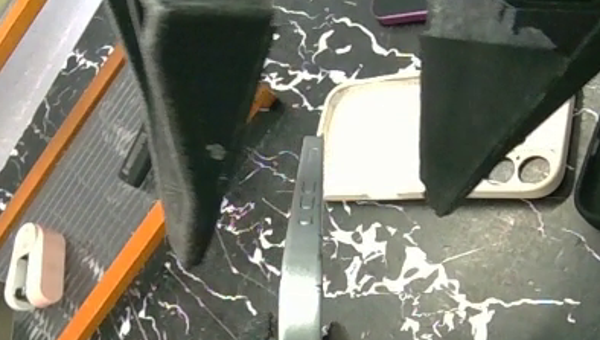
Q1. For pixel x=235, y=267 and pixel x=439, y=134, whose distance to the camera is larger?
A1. pixel x=235, y=267

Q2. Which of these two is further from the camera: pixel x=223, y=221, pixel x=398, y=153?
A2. pixel x=223, y=221

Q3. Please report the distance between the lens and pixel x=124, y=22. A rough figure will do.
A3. roughly 15 cm

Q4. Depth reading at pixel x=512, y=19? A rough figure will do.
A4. roughly 18 cm

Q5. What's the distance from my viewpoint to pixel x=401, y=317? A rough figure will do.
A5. roughly 34 cm

